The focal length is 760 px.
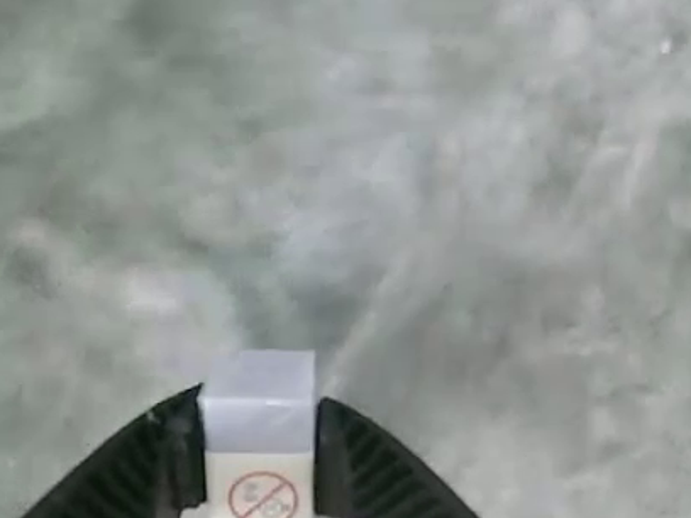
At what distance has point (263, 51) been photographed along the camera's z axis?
12.6 cm

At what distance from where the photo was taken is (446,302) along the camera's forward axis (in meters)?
0.146

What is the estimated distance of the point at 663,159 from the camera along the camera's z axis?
0.136 m

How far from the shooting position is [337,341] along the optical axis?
149mm

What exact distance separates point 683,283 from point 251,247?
8.0 cm

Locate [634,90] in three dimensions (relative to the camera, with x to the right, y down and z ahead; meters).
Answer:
(0.048, -0.028, 0.131)

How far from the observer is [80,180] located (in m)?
0.134

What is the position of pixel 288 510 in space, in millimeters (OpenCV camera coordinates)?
(-9, 42, 125)

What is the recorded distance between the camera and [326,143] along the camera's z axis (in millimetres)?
133

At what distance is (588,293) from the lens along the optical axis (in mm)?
146

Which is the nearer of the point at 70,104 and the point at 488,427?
the point at 70,104

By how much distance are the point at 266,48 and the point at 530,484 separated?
0.105 metres

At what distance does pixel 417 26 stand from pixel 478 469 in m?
0.092

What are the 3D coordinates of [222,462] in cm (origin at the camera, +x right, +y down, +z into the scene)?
(-2.0, 3.3, 12.2)

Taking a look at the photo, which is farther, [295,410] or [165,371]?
[165,371]

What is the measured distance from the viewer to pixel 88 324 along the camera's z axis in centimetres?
14.6

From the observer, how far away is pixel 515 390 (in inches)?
6.07

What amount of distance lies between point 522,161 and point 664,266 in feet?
0.113

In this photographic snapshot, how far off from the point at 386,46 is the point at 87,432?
0.098 metres

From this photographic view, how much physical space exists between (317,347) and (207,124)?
0.048 meters
